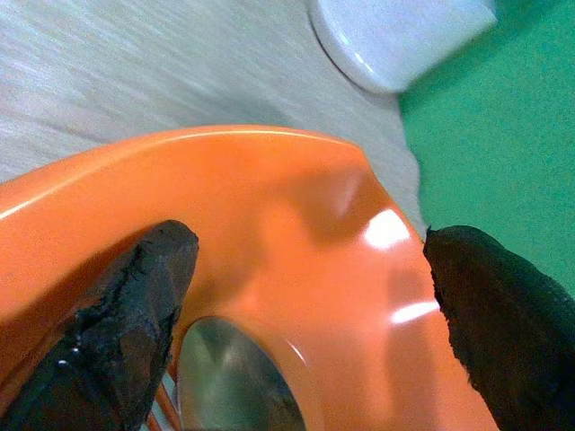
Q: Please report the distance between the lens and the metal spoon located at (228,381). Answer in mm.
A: ~127 millimeters
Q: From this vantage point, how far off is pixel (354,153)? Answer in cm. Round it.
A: ~13 centimeters
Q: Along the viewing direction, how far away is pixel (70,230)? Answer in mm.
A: ~81 millimeters
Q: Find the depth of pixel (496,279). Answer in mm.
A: ~72 millimeters
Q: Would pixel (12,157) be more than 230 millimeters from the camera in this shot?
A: No
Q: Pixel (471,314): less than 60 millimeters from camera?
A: No
